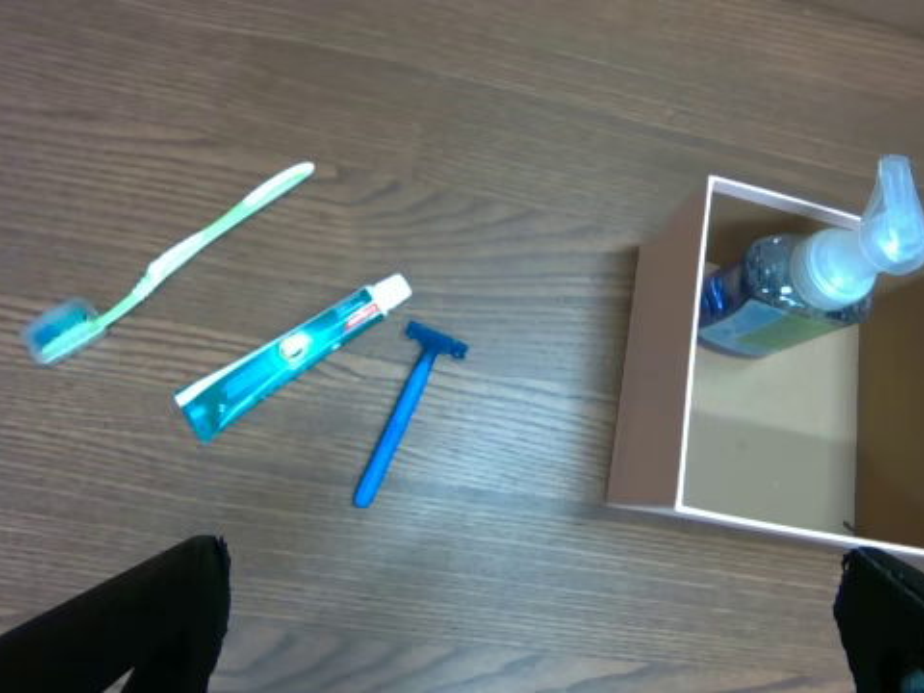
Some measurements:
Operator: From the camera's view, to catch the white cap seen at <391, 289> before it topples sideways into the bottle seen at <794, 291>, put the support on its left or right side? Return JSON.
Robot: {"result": "right"}
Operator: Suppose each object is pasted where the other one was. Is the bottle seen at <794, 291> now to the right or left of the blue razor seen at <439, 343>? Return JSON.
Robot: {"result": "left"}
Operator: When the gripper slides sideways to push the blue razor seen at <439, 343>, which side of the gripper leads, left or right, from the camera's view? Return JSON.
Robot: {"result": "left"}
